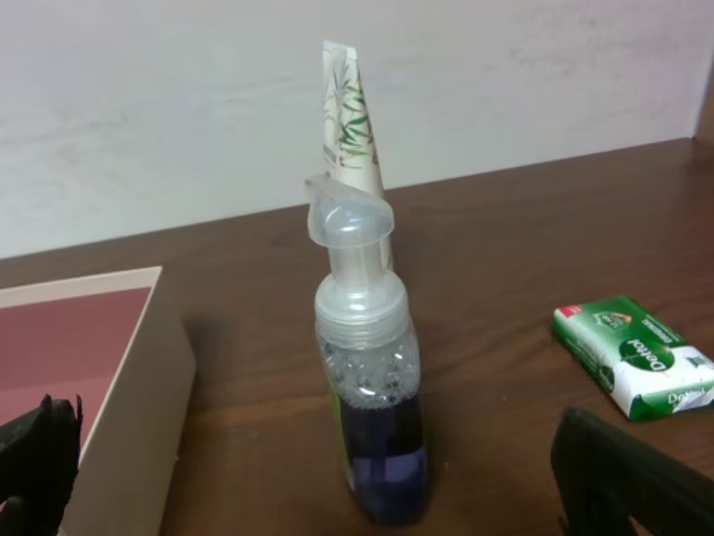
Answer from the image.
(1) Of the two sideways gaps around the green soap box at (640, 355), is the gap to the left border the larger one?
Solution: yes
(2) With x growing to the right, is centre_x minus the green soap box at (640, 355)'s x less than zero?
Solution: yes
